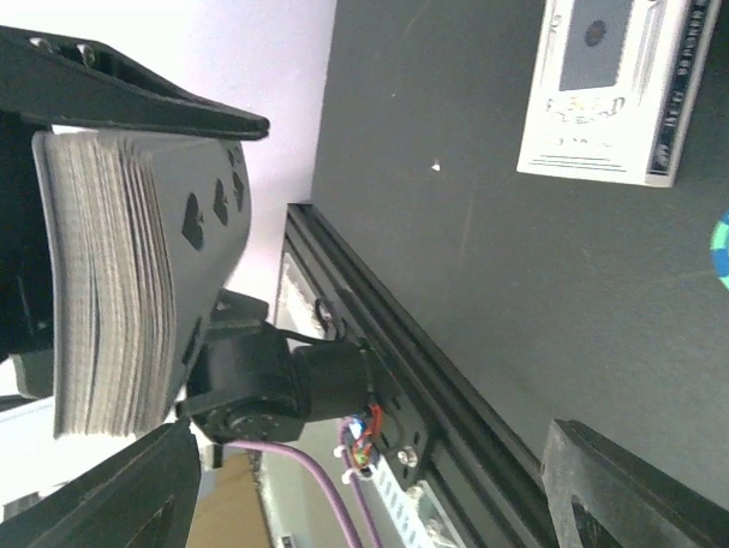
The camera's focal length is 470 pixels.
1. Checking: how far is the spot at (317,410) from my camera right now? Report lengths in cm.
35.9 cm
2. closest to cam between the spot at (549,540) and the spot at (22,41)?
The spot at (22,41)
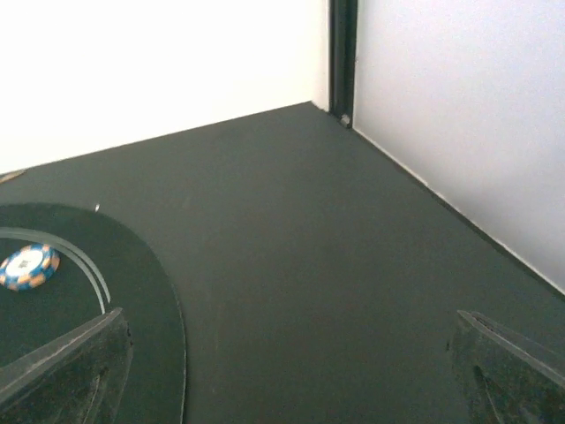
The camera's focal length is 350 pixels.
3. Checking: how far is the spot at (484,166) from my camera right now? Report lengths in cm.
32.2 cm
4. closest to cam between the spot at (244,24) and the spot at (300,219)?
The spot at (300,219)
